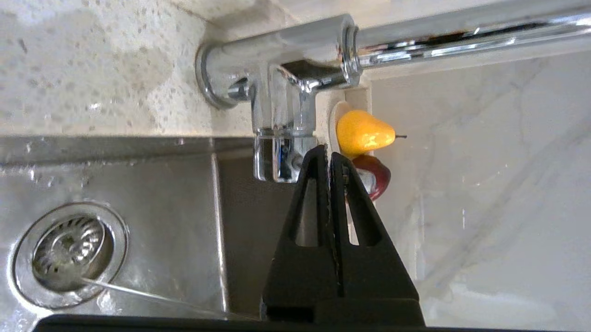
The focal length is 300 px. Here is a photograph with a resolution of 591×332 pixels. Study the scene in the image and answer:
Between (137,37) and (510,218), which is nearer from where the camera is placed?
(137,37)

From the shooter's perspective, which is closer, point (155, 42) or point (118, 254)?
point (155, 42)

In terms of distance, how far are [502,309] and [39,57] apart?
664 millimetres

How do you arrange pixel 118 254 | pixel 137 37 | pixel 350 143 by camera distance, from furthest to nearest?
pixel 350 143, pixel 118 254, pixel 137 37

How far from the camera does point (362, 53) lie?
0.639 feet

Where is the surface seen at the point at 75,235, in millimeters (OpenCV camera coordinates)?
(-272, 80, 364)

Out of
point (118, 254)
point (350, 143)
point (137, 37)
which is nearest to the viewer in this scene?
point (137, 37)

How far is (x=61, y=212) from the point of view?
347mm

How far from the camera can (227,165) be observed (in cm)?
56.7

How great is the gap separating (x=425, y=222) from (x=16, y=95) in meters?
0.57

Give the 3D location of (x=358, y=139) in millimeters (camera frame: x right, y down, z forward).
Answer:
(105, -54, 507)

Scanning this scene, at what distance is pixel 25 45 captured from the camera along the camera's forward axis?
0.464ft

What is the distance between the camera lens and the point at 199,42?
9.50 inches

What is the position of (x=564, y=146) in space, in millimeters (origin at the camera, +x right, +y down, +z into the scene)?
(399, -36, 443)

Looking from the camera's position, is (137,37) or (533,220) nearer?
(137,37)

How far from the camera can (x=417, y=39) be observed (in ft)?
0.60

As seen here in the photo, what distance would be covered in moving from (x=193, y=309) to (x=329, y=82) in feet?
1.55

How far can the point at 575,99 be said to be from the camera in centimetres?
43.0

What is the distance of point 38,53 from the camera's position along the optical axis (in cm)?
14.6

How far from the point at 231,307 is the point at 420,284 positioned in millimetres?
363

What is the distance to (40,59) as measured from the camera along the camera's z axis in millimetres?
147

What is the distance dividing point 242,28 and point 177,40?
0.06 meters

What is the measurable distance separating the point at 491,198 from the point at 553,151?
110 millimetres
